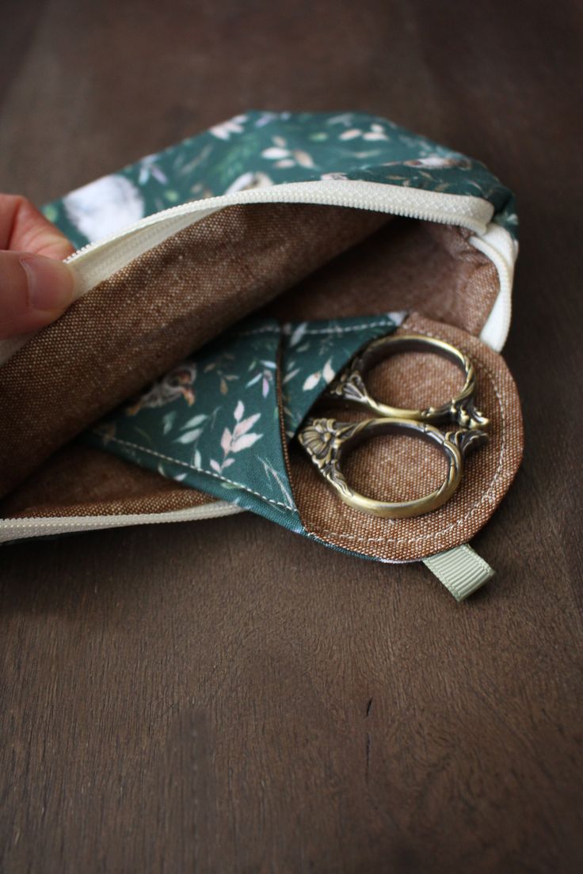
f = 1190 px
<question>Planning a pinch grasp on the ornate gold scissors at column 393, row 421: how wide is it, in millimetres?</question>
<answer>Approx. 46 millimetres.</answer>
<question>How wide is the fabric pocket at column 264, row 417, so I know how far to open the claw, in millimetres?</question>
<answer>Approx. 57 millimetres.</answer>
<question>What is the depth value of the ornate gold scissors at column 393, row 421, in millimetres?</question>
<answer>Approx. 311 millimetres.</answer>
